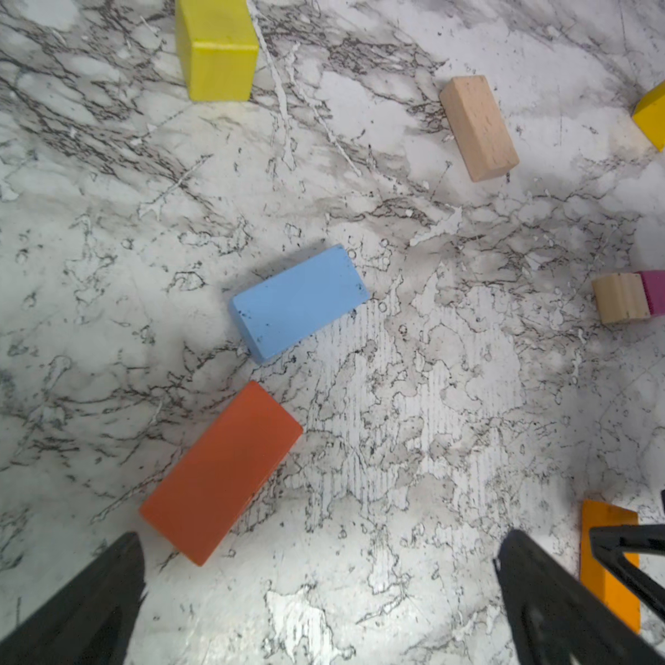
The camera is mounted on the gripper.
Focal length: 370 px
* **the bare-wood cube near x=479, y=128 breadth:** 31 millimetres.
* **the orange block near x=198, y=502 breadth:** 29 millimetres.
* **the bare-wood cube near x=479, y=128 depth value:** 228 millimetres.
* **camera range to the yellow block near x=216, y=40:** 158 millimetres.
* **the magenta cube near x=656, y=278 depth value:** 262 millimetres.
